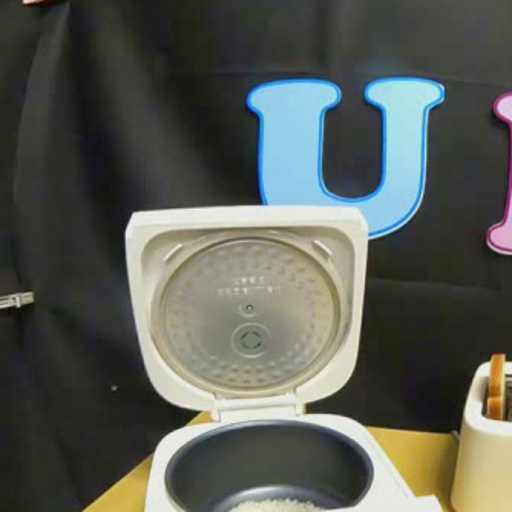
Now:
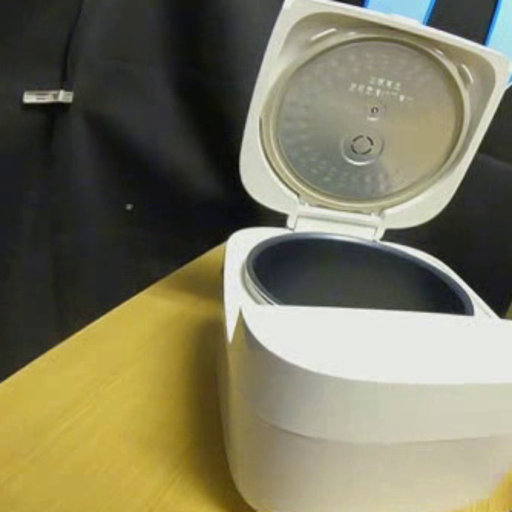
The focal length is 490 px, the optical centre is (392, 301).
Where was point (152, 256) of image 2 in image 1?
[147, 428]
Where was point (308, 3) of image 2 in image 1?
[150, 226]
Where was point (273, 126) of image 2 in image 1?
[164, 343]
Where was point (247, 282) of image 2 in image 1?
[166, 491]
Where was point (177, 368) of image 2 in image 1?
out of view
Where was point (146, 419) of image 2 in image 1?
out of view
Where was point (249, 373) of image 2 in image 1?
out of view
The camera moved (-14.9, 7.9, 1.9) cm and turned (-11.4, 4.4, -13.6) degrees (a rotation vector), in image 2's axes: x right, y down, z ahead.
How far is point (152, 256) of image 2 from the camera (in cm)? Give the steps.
Same point in image 1: (147, 428)
Lens distortion: too large to triangulate
Depth by eye ≈ 82.1 cm
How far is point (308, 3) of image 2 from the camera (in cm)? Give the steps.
Same point in image 1: (150, 226)
Lens distortion: too large to triangulate
Depth by eye ≈ 34.3 cm
